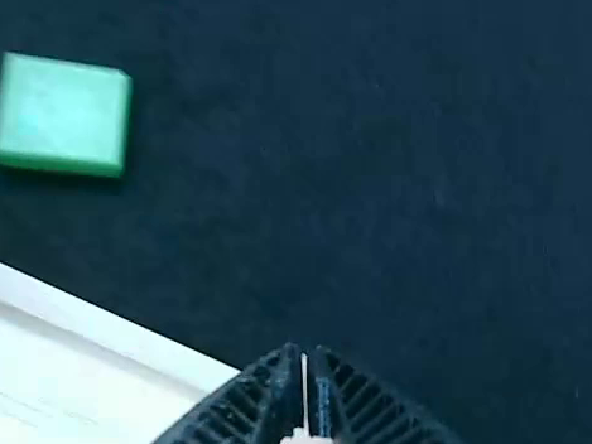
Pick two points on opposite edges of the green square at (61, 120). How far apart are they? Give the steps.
Physical span ≈ 3.7 cm
Endpoints: (53, 173), (70, 62)
Apparent span = √((70 − 53)² + (173 − 62)²) = 112 px
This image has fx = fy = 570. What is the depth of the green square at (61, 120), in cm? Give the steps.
Depth = focal length × physical span / apparent span = 570 × 3.7 / 112 = 18.8 cm
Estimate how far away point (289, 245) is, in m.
0.202
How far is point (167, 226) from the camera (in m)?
0.191
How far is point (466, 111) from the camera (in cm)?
24.4
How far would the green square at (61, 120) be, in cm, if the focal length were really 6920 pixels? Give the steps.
Depth = focal length × physical span / apparent span = 6920 × 3.7 / 112 = 228.6 cm
